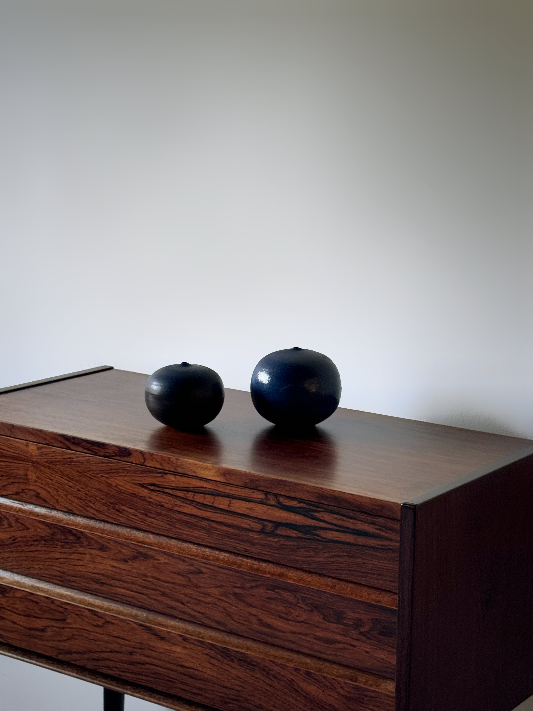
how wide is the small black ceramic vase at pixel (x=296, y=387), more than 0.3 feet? yes
